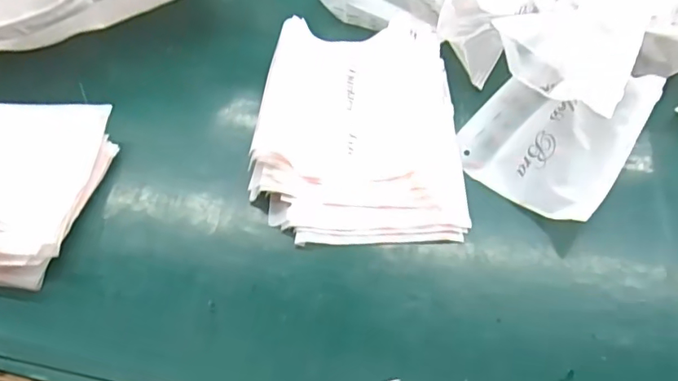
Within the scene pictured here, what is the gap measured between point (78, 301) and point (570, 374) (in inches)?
15.13

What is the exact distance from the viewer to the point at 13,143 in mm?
496

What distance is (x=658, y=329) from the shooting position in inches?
15.78

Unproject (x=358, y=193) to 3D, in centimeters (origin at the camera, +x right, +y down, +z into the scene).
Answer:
(1.8, 0.3, 48.2)

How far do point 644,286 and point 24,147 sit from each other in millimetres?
553

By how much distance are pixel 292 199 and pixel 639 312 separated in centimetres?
29.5

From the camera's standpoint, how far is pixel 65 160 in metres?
0.49

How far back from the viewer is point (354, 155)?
505 millimetres

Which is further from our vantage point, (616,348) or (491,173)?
(491,173)

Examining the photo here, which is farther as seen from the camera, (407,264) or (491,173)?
(491,173)

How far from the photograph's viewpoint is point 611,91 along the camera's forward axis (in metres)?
0.47

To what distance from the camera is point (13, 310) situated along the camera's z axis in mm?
429

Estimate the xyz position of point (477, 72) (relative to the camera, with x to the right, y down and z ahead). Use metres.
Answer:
(0.148, -0.125, 0.562)

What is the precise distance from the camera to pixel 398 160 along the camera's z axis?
499 mm

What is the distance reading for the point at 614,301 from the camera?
412 millimetres

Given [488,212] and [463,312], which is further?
[488,212]

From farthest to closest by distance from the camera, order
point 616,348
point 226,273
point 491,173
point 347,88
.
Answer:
point 347,88 → point 491,173 → point 226,273 → point 616,348

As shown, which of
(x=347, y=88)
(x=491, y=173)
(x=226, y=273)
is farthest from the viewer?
(x=347, y=88)

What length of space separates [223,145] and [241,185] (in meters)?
0.06

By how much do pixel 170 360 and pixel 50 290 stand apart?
0.407 ft

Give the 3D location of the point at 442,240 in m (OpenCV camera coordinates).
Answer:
(0.089, 0.043, 0.455)

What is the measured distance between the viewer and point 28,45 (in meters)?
0.57

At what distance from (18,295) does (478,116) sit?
1.434ft
